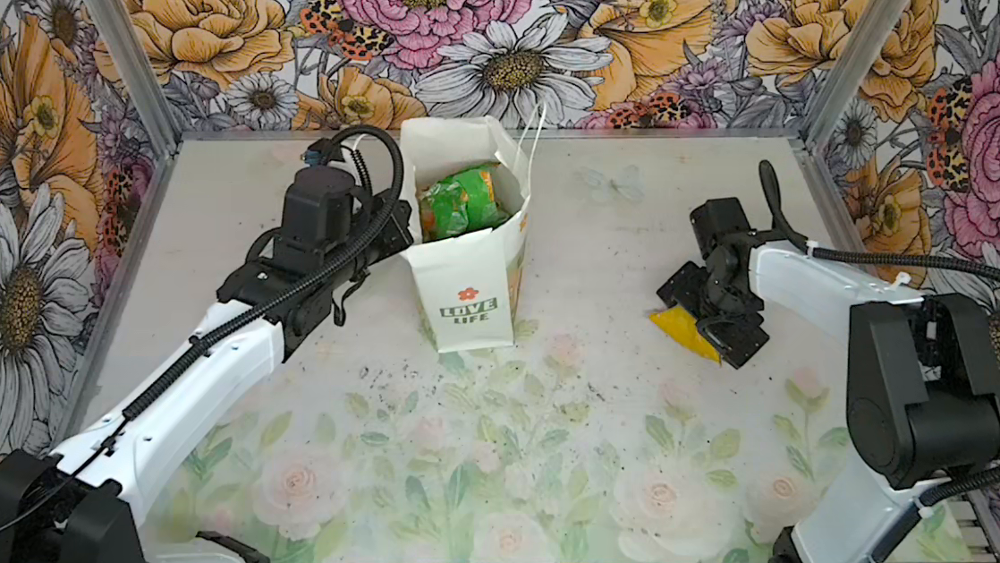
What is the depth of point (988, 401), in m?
0.50
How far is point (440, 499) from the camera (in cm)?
83.8
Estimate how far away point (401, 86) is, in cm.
119.9
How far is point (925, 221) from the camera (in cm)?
100.0
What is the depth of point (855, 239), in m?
1.16
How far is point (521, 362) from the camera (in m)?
0.96
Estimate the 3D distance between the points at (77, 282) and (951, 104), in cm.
126.5
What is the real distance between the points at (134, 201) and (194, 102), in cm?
20.4
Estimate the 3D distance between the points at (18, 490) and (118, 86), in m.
0.85
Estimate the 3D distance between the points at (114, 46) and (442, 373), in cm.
72.6
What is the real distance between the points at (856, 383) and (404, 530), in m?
0.54
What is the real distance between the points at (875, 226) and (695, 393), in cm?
45.4
